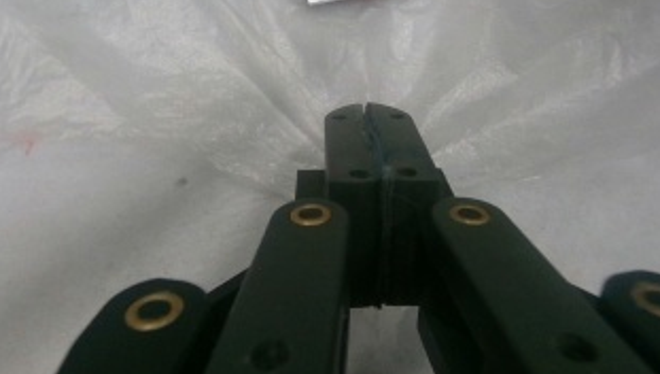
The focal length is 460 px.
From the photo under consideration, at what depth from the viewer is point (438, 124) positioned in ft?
0.37

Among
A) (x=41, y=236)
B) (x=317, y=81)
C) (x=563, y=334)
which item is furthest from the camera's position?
(x=317, y=81)

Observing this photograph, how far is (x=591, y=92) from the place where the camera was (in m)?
0.12

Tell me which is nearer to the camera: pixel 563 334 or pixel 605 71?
pixel 563 334

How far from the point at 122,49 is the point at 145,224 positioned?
0.156ft

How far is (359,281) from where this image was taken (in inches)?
3.29

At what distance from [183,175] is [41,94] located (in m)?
0.04

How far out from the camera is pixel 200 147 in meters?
0.10

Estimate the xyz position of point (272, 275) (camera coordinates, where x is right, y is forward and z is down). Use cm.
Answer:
(-0.8, 6.2, 1.2)

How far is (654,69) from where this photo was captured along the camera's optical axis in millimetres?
126

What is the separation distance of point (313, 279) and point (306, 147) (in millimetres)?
51

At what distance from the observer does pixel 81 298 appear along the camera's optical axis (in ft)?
0.30

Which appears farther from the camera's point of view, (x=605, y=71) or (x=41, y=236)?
(x=605, y=71)

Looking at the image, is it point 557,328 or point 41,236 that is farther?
point 41,236

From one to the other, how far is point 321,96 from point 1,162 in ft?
0.24

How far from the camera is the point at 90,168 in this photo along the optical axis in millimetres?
101

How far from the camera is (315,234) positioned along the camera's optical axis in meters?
0.07

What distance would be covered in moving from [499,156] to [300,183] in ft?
0.16

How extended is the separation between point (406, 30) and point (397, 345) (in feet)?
0.27

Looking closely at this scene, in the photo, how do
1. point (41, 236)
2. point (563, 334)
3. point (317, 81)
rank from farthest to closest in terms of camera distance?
point (317, 81) > point (41, 236) > point (563, 334)

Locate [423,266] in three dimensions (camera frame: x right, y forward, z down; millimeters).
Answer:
(17, 83, 14)

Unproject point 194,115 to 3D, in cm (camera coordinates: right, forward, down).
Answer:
(-3.2, 10.9, -1.7)

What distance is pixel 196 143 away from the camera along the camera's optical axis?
10.6 centimetres
